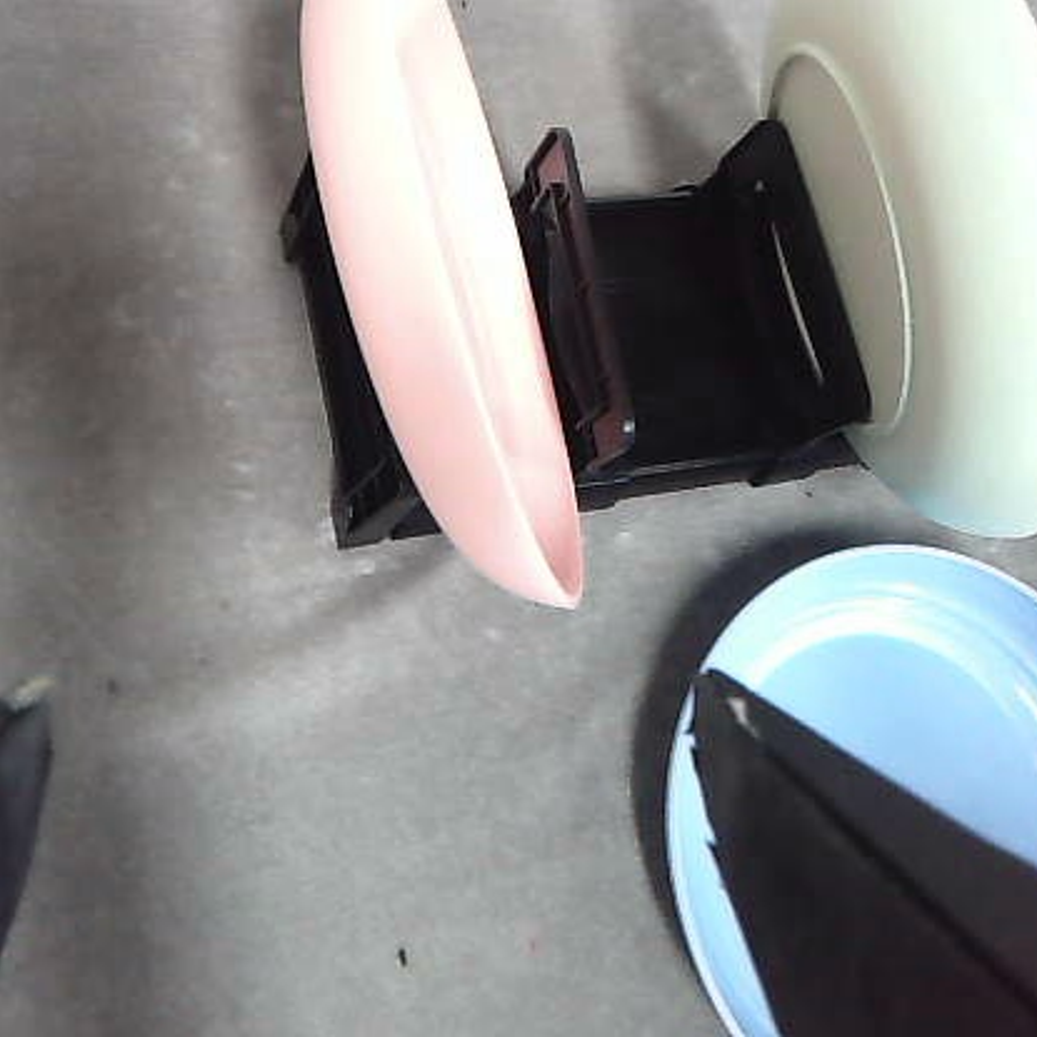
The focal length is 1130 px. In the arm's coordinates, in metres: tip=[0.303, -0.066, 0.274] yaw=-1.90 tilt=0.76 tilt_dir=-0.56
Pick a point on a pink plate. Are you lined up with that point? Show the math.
Pink plate: at (443, 241)
Where the gripper would land if lowered straight down: (205, 827)
Offset right in the image ≈ 0.029 m
Offset up in the image ≈ 0.106 m
Image right, in the arm's axes = (cos(yaw), sin(yaw)) = (cos(-1.90), sin(-1.90)) = (-0.323, -0.946)
Image up, in the arm's axes = (-sin(yaw), cos(yaw)) = (0.946, -0.323)
Move = offset right × image right + offset up × image up = 0.029 × (-0.323, -0.946) + 0.106 × (0.946, -0.323) = (0.091, -0.062) m
Goal = tip + move = (0.303, -0.066) + (0.091, -0.062) = (0.394, -0.128) m
Distance to move = √(0.091² + (-0.062)²) = 0.110 m
Lined up (within 0.02 m)? 0.110 ≥ 0.02, so no
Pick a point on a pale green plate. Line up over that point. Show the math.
Pale green plate: at (955, 186)
Where the gripper would land if lowered straight down: (205, 827)
Offset right in the image ≈ 0.150 m
Offset up in the image ≈ 0.131 m
Image right, in the arm's axes = (cos(yaw), sin(yaw)) = (cos(-1.90), sin(-1.90)) = (-0.323, -0.946)
Image up, in the arm's axes = (-sin(yaw), cos(yaw)) = (0.946, -0.323)
Move = offset right × image right + offset up × image up = 0.150 × (-0.323, -0.946) + 0.131 × (0.946, -0.323) = (0.075, -0.184) m
Goal = tip + move = (0.303, -0.066) + (0.075, -0.184) = (0.378, -0.250) m
Distance to move = √(0.075² + (-0.184)²) = 0.199 m
Lined up before the move (within 0.02 m)? 0.199 ≥ 0.02, so no
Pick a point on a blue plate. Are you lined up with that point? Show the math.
Blue plate: at (933, 763)
Where the gripper would land if lowered straight down: (205, 827)
Offset right in the image ≈ 0.259 m
Offset up in the image ≈ 0.024 m
Image right, in the arm's axes = (cos(yaw), sin(yaw)) = (cos(-1.90), sin(-1.90)) = (-0.323, -0.946)
Image up, in the arm's axes = (-sin(yaw), cos(yaw)) = (0.946, -0.323)
Move = offset right × image right + offset up × image up = 0.259 × (-0.323, -0.946) + 0.024 × (0.946, -0.323) = (-0.061, -0.253) m
Goal = tip + move = (0.303, -0.066) + (-0.061, -0.253) = (0.242, -0.319) m
Distance to move = √((-0.061)² + (-0.253)²) = 0.260 m
Lined up (within 0.02 m)? 0.260 ≥ 0.02, so no
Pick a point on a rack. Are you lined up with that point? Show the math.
Rack: at (683, 336)
Where the gripper would land if lowered straight down: (205, 827)
Offset right in the image ≈ 0.167 m
Offset up in the image ≈ 0.174 m
Image right, in the arm's axes = (cos(yaw), sin(yaw)) = (cos(-1.90), sin(-1.90)) = (-0.323, -0.946)
Image up, in the arm's axes = (-sin(yaw), cos(yaw)) = (0.946, -0.323)
Move = offset right × image right + offset up × image up = 0.167 × (-0.323, -0.946) + 0.174 × (0.946, -0.323) = (0.111, -0.214) m
Goal = tip + move = (0.303, -0.066) + (0.111, -0.214) = (0.414, -0.280) m
Distance to move = √(0.111² + (-0.214)²) = 0.241 m
Lined up (within 0.02 m)? 0.241 ≥ 0.02, so no
